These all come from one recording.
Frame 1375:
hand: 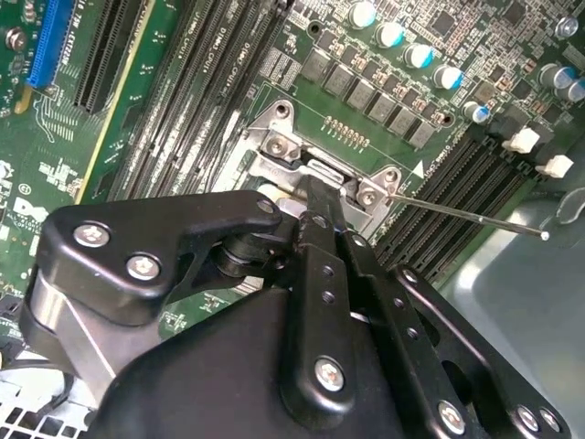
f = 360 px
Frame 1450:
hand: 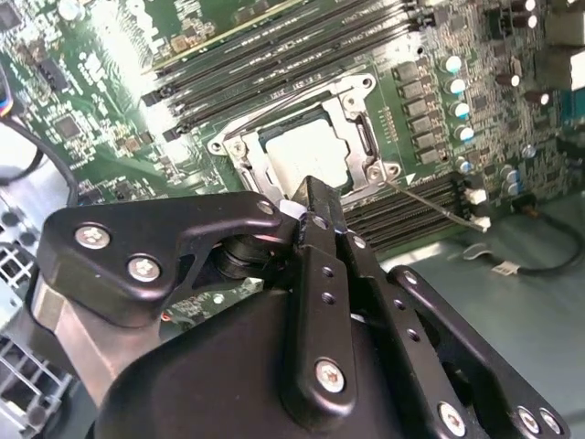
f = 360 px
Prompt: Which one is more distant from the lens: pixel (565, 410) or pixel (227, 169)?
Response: pixel (227, 169)

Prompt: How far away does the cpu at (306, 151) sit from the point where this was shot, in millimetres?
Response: 213 mm

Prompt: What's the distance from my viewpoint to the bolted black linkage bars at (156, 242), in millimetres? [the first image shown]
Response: 76 mm

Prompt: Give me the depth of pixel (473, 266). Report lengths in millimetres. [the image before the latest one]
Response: 185 mm

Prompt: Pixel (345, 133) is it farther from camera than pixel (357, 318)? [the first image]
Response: yes

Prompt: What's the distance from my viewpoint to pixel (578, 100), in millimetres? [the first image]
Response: 143 mm

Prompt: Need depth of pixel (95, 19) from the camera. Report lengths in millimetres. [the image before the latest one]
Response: 133 mm

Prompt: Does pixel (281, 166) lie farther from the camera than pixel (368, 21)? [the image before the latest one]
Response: yes

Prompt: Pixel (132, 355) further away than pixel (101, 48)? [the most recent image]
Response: no

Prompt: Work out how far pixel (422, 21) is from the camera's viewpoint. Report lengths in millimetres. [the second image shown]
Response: 186 mm

